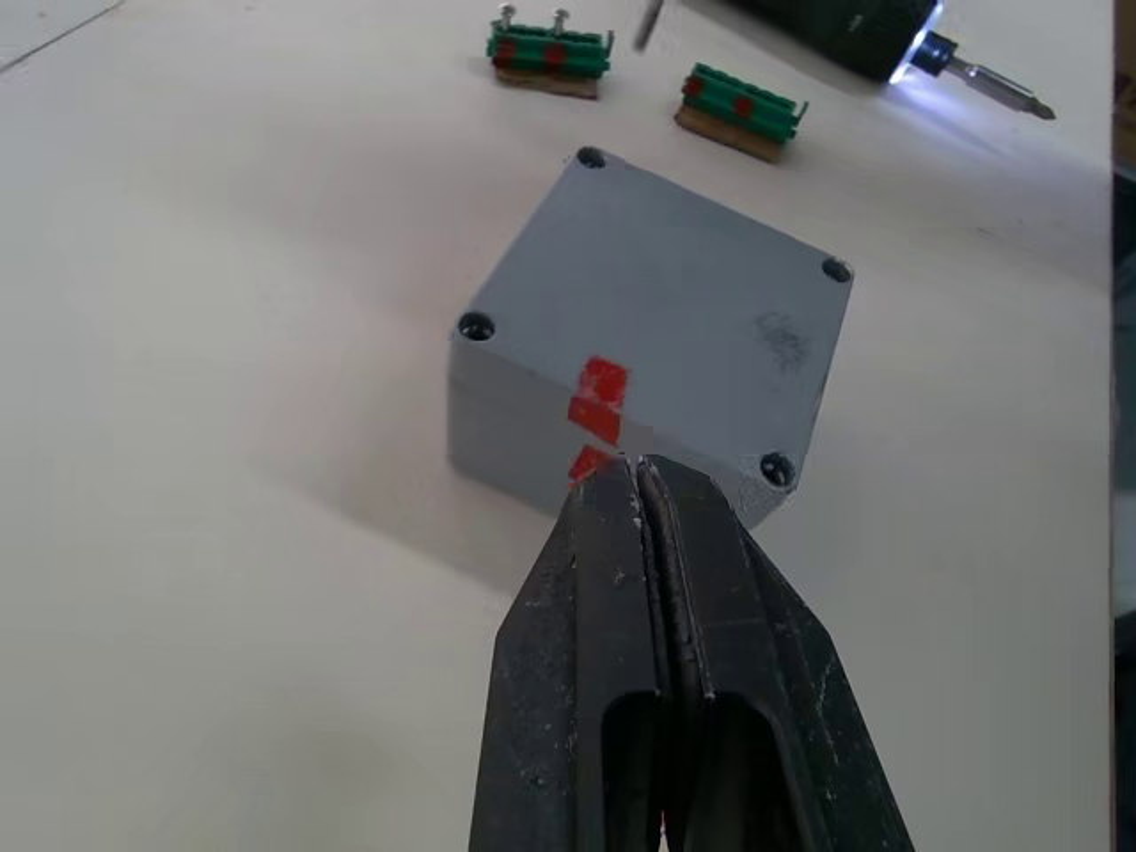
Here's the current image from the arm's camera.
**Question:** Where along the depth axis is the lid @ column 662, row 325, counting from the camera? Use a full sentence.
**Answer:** In this image, the depth of the lid @ column 662, row 325 is roughly 15.2 cm.

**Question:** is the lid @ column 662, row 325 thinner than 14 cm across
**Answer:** Yes.

